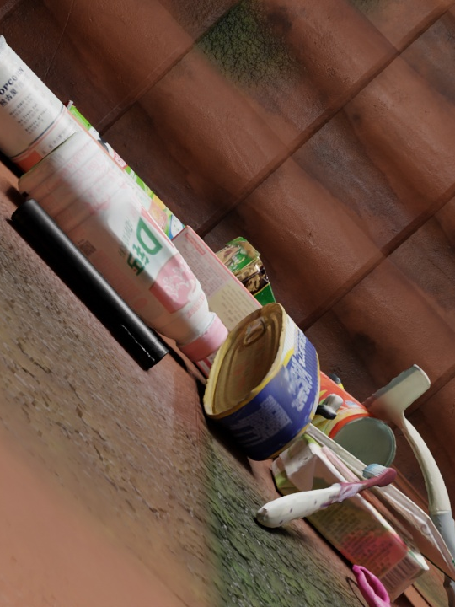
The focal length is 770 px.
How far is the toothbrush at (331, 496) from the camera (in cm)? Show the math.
Opposite edges: (257, 522), (394, 469)
Real span parallel to the image plane ~ 9.4 cm
Apparent span = sqrt((394 - 257)**2 + (522 - 469)**2) = 147 px
Depth = focal length * real span / apparent span = 770 * 9.4 / 147 = 49.2 cm
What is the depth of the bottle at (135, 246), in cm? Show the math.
Opposite edges: (47, 155), (222, 342)
Real span parallel to the image plane ~ 19.9 cm
Apparent span = sqrt((222 - 47)**2 + (342 - 155)**2) = 256 px
Depth = focal length * real span / apparent span = 770 * 19.9 / 256 = 59.9 cm
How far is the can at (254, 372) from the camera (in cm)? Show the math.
Opposite edges: (217, 426), (306, 337)
Real span parallel to the image plane ~ 9.3 cm
Apparent span = sqrt((306 - 217)**2 + (426 - 337)**2) = 126 px
Depth = focal length * real span / apparent span = 770 * 9.3 / 126 = 56.8 cm
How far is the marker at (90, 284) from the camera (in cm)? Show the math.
Opposite edges: (17, 206), (159, 362)
Real span parallel to the image plane ~ 13.4 cm
Apparent span = sqrt((159 - 17)**2 + (362 - 206)**2) = 211 px
Depth = focal length * real span / apparent span = 770 * 13.4 / 211 = 48.9 cm
